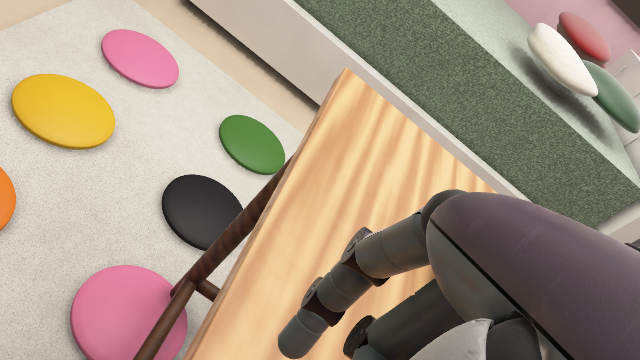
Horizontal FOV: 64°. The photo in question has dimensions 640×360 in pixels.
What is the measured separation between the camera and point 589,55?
2.652 meters

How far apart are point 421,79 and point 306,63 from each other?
0.491m

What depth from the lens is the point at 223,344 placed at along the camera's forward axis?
0.425 m

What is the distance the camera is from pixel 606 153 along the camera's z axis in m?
2.226

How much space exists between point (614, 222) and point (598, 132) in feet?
1.387

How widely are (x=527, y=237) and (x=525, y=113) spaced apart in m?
2.231

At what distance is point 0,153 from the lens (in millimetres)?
1258

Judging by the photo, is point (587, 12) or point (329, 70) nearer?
point (329, 70)

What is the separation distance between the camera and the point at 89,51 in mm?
1660

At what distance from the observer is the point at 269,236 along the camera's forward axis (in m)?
0.534

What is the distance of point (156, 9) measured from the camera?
6.778ft

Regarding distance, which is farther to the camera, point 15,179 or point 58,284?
point 15,179

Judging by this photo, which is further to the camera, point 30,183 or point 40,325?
point 30,183

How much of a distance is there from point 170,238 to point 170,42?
88.6 centimetres

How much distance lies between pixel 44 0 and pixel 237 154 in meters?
0.811

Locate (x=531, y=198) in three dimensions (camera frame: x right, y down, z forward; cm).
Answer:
(96.7, 8.5, 235.8)

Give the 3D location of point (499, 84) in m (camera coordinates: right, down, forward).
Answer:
(0.733, -0.390, 2.107)

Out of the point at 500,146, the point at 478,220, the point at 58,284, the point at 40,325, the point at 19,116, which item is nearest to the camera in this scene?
the point at 478,220

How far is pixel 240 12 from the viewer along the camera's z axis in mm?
2137

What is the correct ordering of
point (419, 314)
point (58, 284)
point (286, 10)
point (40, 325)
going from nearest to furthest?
point (419, 314) < point (40, 325) < point (58, 284) < point (286, 10)

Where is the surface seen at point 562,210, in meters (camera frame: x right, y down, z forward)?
(1.107, 0.139, 2.355)

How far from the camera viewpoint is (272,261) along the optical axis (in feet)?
1.690

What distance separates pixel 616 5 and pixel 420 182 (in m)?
3.131
